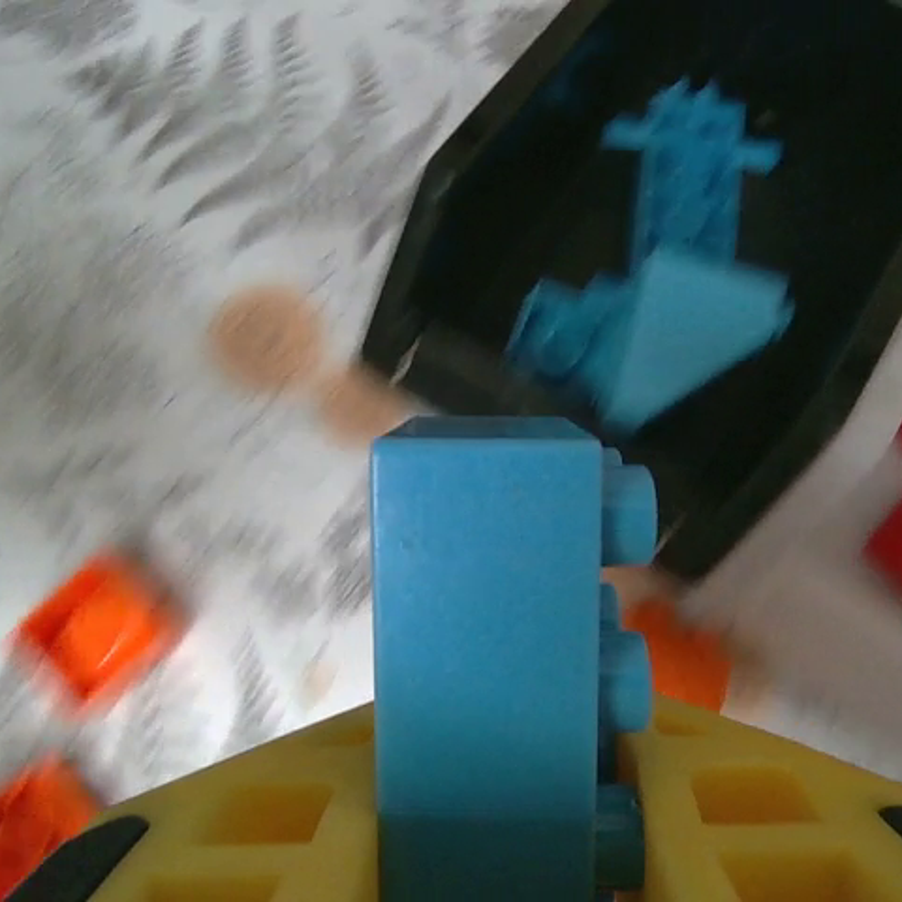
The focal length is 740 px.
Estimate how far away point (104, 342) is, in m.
0.250
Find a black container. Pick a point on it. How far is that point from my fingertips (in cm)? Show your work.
Where the fingertips would meet: pixel (509, 729), depth ≈ 9.3 cm
Black container: pixel (889, 102), depth ≈ 23.5 cm
Ahead = object depth − fingertip depth = 23.5 − 9.3 = 14.2 cm
Right of the fingertips ≈ 12.5 cm
Down from the fingertips ≈ -14.8 cm
Distance = √(ahead² + right² + down²) = √(14.2² + 12.5² + (-14.8)²) = 24.0 cm
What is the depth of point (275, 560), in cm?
23.3
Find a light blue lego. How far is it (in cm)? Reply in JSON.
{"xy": [517, 675], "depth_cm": 7.0}
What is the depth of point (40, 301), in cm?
25.3
